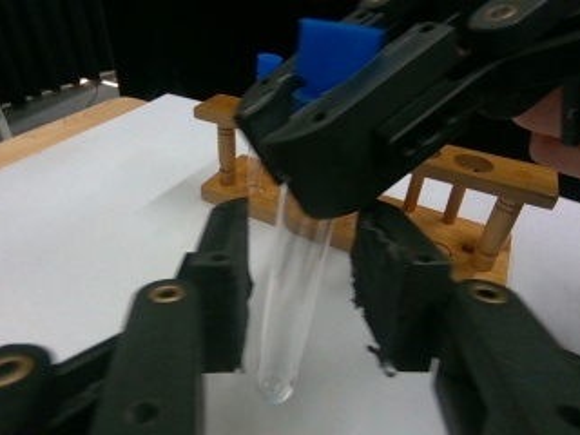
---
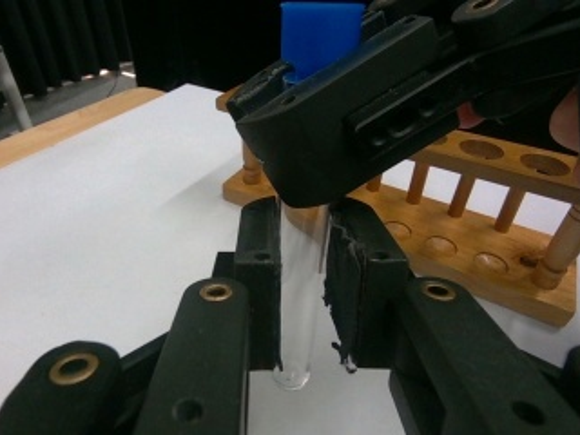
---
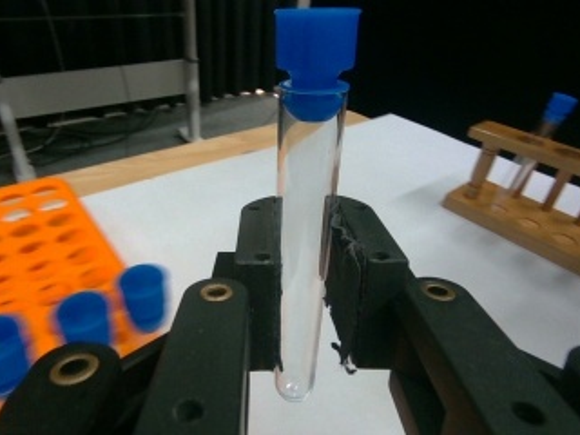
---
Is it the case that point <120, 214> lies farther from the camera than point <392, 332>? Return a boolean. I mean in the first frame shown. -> True
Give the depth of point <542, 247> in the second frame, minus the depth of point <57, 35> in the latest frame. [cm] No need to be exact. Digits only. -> -129
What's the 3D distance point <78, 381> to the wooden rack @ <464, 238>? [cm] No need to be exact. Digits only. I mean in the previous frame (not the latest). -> 27
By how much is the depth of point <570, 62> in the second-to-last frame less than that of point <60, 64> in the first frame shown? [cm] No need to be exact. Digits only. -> 197
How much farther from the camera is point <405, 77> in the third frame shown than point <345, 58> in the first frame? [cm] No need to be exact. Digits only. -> 116
